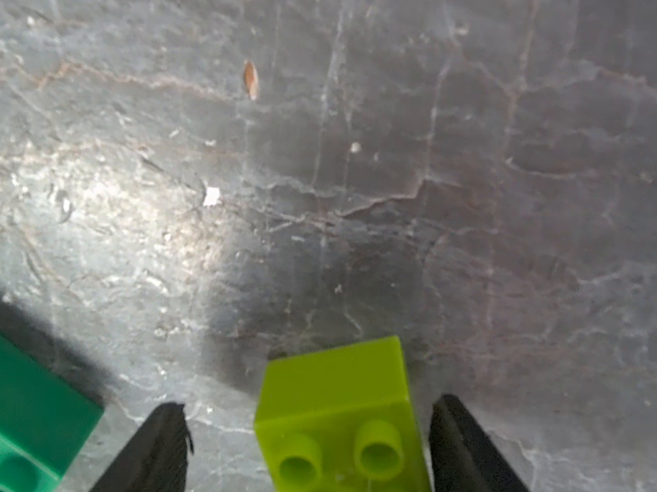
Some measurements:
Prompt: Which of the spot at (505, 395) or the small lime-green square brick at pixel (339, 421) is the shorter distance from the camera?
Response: the small lime-green square brick at pixel (339, 421)

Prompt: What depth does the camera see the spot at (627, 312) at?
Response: roughly 103mm

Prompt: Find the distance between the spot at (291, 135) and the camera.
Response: roughly 90mm

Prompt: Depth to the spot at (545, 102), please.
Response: roughly 86mm

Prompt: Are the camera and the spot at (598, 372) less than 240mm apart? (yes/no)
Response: yes

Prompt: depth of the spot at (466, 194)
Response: roughly 94mm

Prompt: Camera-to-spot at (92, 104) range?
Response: roughly 89mm

